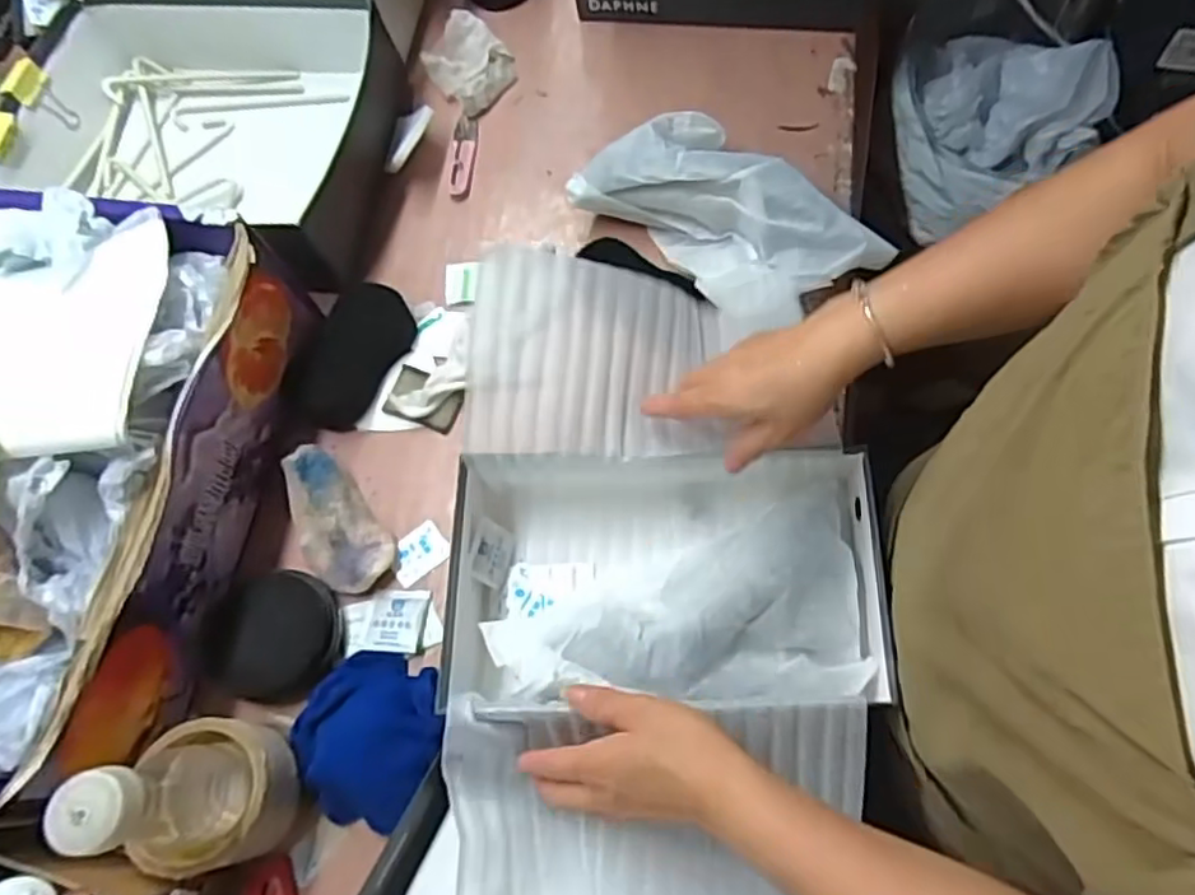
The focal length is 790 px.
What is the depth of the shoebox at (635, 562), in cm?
57.3
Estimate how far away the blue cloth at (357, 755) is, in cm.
56.6
